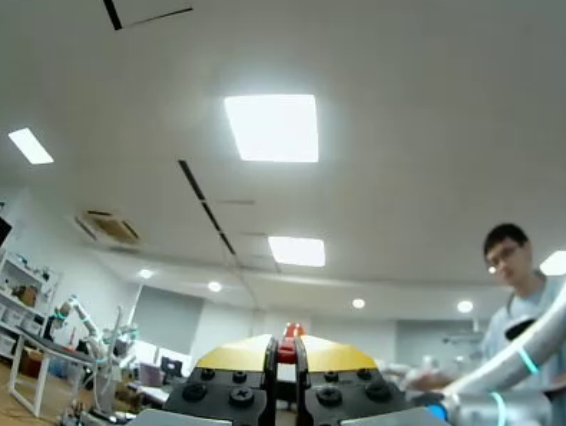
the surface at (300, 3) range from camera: 128 cm.
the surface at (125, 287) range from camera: 563 cm.
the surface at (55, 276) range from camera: 388 cm.
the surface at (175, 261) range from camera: 441 cm.
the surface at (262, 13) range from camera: 135 cm.
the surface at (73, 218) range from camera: 393 cm.
